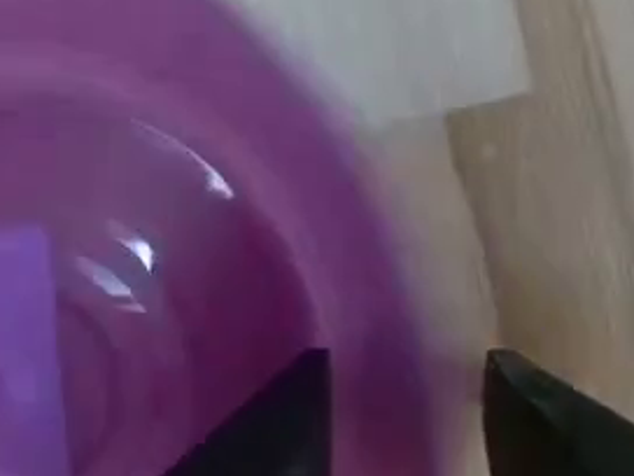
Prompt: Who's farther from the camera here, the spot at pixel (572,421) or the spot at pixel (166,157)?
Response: spot at pixel (166,157)

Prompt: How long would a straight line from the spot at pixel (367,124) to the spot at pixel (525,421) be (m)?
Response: 0.050

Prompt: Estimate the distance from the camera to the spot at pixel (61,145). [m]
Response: 0.116

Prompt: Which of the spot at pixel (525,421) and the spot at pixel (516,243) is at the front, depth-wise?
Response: spot at pixel (525,421)

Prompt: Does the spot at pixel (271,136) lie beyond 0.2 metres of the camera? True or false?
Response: False

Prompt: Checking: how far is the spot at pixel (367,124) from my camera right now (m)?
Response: 0.115

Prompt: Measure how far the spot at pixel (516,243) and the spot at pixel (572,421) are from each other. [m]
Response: 0.038

